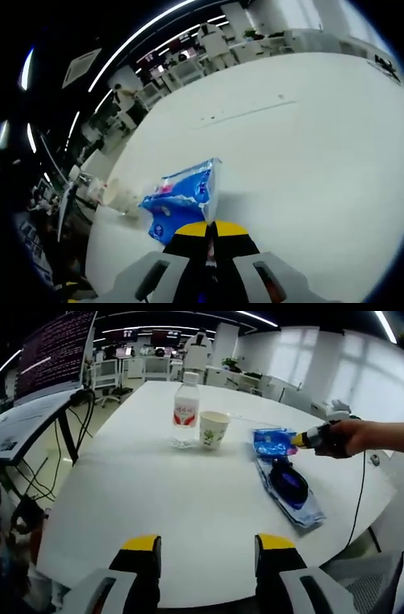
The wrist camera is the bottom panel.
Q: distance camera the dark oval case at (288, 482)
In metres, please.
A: It's 0.303 metres away.
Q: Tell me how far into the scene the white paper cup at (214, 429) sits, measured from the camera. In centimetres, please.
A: Estimated at 34.8 centimetres.
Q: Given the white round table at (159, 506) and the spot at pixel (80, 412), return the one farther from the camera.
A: It would be the spot at pixel (80, 412).
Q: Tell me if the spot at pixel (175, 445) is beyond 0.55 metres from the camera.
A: no
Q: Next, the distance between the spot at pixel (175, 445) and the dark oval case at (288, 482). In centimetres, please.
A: ~27.7 centimetres
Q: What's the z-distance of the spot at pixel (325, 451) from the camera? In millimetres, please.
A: 291 millimetres, roughly.
